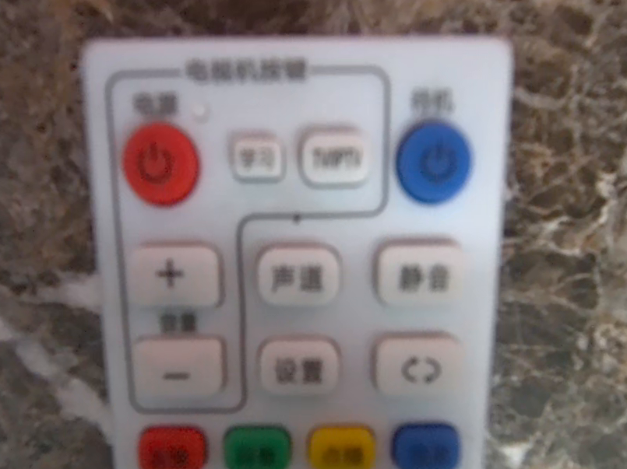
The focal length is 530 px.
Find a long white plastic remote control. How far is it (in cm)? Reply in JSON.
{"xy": [301, 164], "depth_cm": 5.9}
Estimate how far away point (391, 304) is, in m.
0.063
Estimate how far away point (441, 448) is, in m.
0.066
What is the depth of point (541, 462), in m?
0.110
